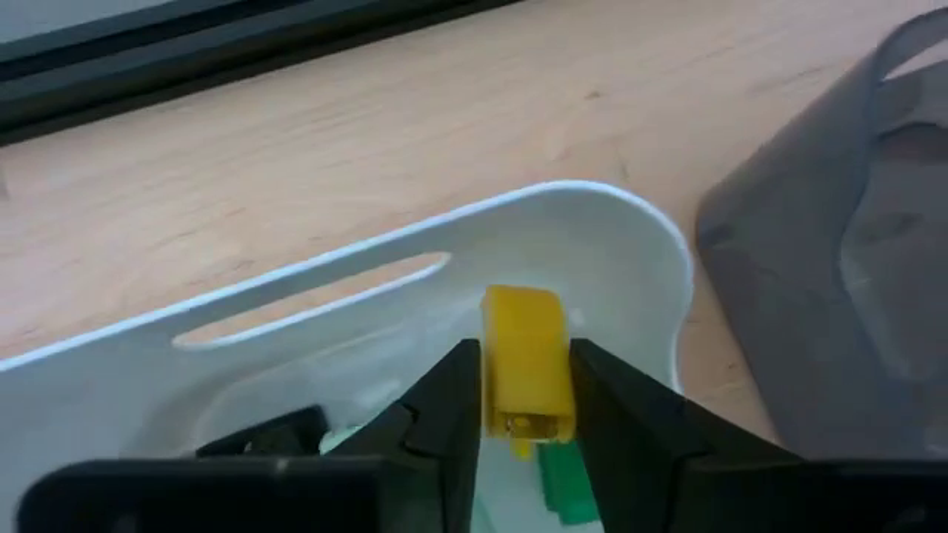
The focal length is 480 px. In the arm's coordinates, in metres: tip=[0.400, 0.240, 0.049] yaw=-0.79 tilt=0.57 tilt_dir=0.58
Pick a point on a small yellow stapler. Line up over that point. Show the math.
Small yellow stapler: at (526, 363)
Where the gripper would land: (522, 355)
Offset right in the image ≈ -0.002 m
Offset up in the image ≈ -0.002 m
Image right, in the arm's axes = (cos(yaw), sin(yaw)) = (cos(-0.79), sin(-0.79)) = (0.704, -0.710)
Image up, in the arm's axes = (-sin(yaw), cos(yaw)) = (0.710, 0.704)
Move = offset right × image right + offset up × image up = -0.002 × (0.704, -0.710) + (-0.002) × (0.710, 0.704) = (-0.003, 0.000) m
Target = tip + move = (0.400, 0.240) + (-0.003, 0.000) = (0.397, 0.240) m
Length of the move = √((-0.003)² + 0.000²) = 0.003 m
Lined up already (within 0.02 m)? 0.003 < 0.02, so yes
